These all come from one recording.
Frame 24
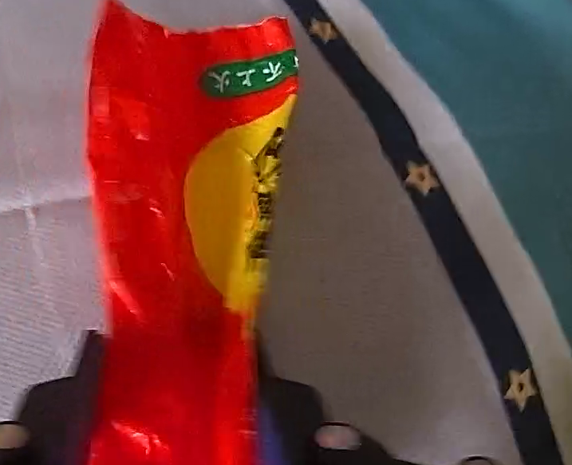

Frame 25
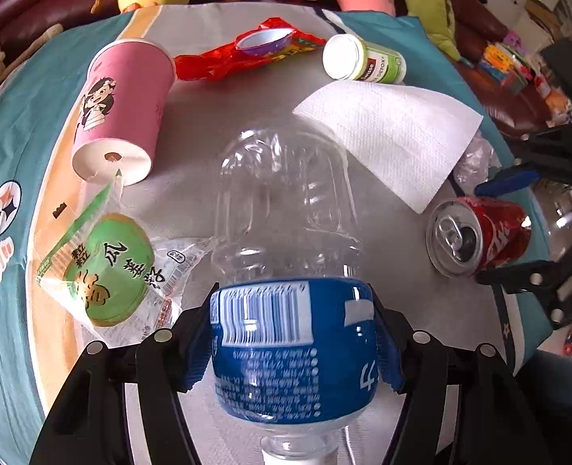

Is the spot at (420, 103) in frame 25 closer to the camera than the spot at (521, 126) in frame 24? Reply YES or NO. YES
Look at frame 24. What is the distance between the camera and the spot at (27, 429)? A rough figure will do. 70 millimetres
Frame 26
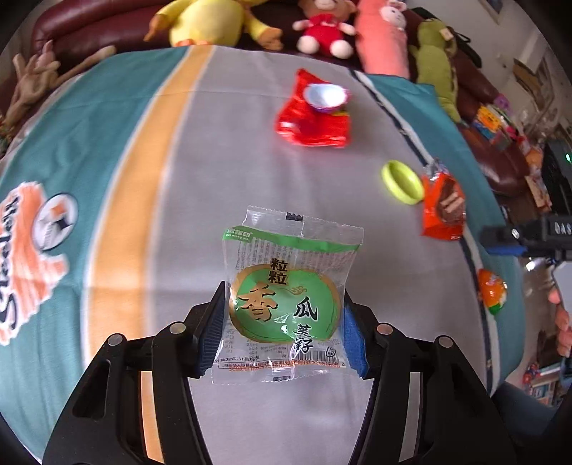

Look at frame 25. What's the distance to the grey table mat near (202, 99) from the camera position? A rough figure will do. 180 millimetres
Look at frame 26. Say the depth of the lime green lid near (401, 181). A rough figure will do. 219 millimetres
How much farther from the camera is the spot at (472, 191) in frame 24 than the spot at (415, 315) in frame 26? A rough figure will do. 52 millimetres
